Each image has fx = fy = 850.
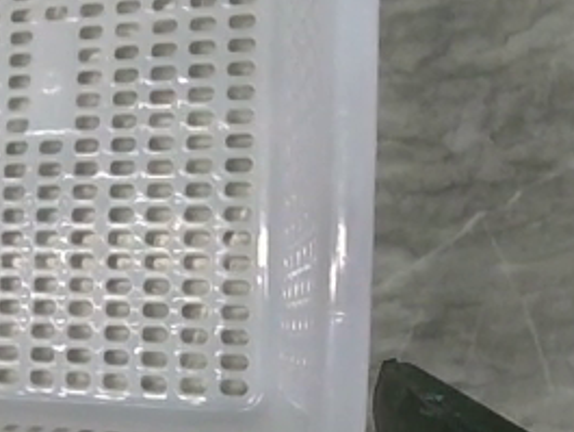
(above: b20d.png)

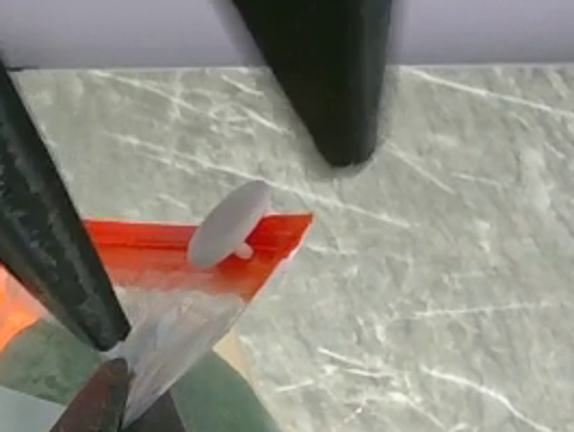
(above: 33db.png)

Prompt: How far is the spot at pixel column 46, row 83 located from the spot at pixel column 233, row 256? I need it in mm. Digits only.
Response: 465

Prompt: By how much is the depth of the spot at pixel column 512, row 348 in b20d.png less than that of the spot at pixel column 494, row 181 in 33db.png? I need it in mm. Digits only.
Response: 233

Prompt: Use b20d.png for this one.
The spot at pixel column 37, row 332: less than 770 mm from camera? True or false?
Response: true

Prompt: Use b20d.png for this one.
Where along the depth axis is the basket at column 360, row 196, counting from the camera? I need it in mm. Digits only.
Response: 224

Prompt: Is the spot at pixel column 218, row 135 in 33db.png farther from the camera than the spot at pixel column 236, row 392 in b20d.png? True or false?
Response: true

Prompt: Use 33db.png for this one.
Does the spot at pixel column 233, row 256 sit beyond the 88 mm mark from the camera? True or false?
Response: true

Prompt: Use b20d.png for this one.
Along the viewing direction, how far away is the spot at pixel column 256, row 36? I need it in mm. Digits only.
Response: 343

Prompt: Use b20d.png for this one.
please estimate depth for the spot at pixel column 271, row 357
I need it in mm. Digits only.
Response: 325

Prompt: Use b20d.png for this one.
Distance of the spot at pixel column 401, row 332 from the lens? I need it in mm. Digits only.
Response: 322

